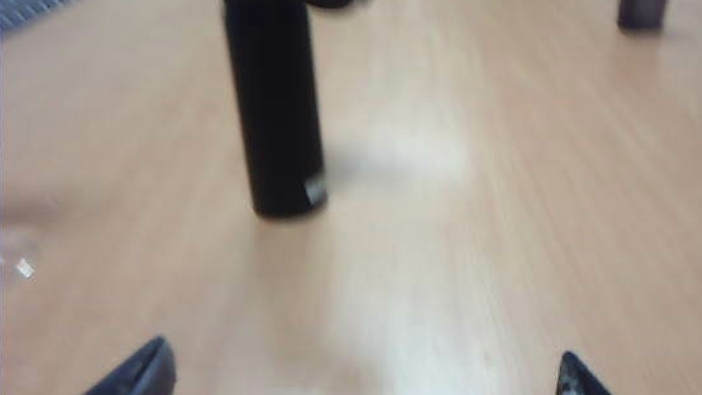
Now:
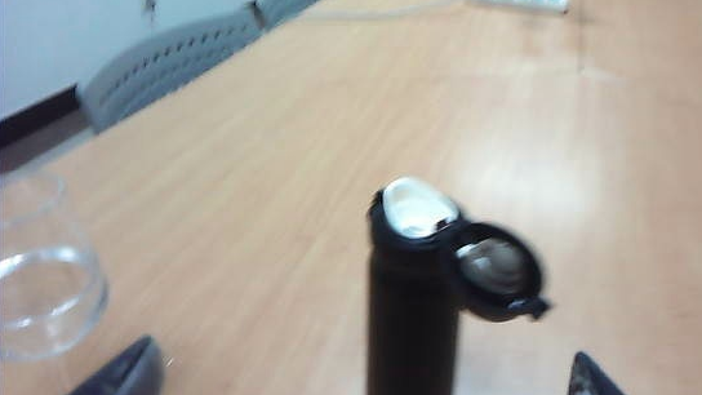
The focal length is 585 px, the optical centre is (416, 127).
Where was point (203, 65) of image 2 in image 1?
[35, 9]
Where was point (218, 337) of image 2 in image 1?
[98, 178]
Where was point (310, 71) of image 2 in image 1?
[155, 2]
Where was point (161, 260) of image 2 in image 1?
[24, 141]
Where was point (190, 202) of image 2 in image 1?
[45, 101]
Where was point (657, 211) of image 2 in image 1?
[491, 53]
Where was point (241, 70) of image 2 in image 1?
[79, 9]
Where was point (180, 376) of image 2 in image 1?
[63, 206]
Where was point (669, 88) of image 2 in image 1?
out of view
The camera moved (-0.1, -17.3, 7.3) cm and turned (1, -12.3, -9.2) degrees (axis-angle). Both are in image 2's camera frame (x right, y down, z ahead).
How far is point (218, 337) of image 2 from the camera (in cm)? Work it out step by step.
In image 1: (98, 178)
Lens distortion: small
Corrected for the turn = (98, 178) rotated by (-1, 12.3, 9.2) degrees = (241, 146)
Shift in y = 146 - 337 = -191 px
Pixels from centre = 146 - 127 = 19 px
Depth = (focal length * move down - pixels from centre * move ahead) / shift = (585 * (-17.3) - 19 * 7.3) / (-191) = (-10120.5 - 138.7) / (-191) = -10259.2 / (-191) = 53.7 cm
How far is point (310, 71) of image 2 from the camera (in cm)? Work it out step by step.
In image 1: (155, 2)
Lens distortion: small
Corrected for the turn = (155, 2) rotated by (-1, 12.3, 9.2) degrees = (315, -7)
Shift in y = -7 - 71 = -78 px
Pixels from centre = -7 - 127 = -134 px
Depth = (focal length * move down - pixels from centre * move ahead) / shift = (585 * (-17.3) - (-134) * 7.3) / (-78) = (-10120.5 - (-978.2)) / (-78) = -9142.3 / (-78) = 117.2 cm
